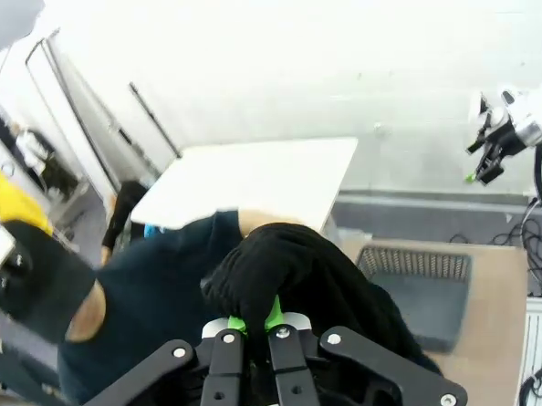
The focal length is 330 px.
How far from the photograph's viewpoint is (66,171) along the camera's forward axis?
16.603 ft

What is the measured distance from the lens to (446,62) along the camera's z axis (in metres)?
1.337

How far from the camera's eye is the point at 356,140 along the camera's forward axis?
1396 millimetres

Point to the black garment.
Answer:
(296, 269)

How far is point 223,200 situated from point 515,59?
1.549 metres

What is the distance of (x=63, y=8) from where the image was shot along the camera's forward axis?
209.4cm

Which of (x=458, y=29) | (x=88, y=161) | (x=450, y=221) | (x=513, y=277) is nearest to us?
(x=513, y=277)

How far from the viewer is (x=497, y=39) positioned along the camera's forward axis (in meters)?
1.109

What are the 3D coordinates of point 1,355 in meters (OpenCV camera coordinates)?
(-1.707, 0.980, 1.418)

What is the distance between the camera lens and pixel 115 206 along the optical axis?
2.947 metres

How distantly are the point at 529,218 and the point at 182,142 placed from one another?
280.3cm

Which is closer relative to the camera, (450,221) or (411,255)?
(411,255)

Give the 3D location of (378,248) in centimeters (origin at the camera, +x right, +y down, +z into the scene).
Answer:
(28.5, 12.1, 84.0)

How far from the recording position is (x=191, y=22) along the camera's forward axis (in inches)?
71.13

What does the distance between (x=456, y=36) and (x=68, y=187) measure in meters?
5.956

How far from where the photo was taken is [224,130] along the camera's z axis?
251.5 centimetres

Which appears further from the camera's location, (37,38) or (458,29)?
(37,38)

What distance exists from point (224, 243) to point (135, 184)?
2.628m
